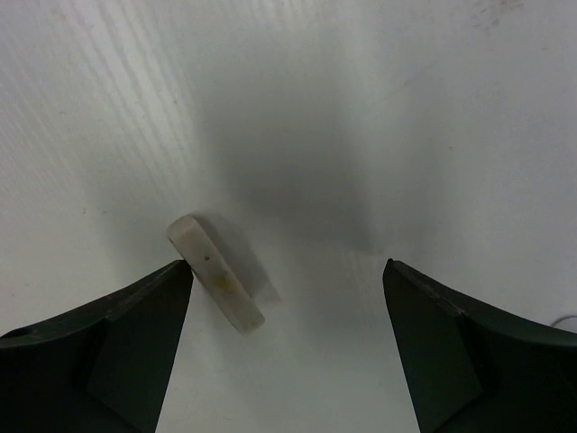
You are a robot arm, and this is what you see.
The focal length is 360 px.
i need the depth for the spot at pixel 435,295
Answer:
Approximately 97 mm.
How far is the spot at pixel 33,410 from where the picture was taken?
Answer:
62 mm.
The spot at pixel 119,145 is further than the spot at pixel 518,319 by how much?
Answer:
Around 57 mm deeper.
